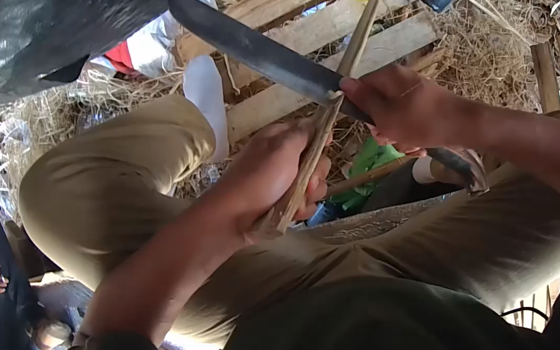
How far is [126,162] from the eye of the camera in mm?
399

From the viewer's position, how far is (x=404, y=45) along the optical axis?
0.668 m

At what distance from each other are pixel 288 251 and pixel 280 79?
0.250m

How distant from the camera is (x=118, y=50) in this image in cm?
62.4

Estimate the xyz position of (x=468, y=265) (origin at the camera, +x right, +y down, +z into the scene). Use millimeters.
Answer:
(237, 127, 351)

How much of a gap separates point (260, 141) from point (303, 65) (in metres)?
0.096

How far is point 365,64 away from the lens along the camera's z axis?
0.705 m

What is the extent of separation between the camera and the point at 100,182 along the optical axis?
35.3 centimetres

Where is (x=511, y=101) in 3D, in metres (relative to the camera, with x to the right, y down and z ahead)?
(0.858, -0.250, 0.939)

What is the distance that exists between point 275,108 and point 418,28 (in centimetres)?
40.2

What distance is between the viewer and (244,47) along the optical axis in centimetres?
30.3

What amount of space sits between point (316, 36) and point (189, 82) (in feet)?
1.112

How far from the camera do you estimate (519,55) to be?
0.850m

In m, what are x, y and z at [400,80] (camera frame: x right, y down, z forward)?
(0.105, -0.082, 0.258)

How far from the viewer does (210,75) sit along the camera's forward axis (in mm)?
744

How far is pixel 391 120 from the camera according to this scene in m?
0.260

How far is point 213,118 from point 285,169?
1.743 feet
